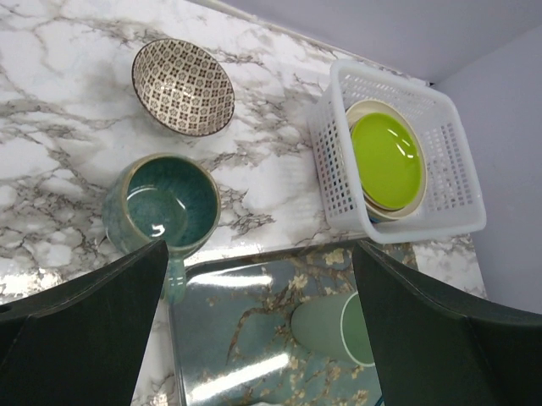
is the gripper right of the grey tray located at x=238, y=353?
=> Yes.
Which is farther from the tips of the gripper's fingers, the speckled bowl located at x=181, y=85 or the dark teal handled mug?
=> speckled bowl
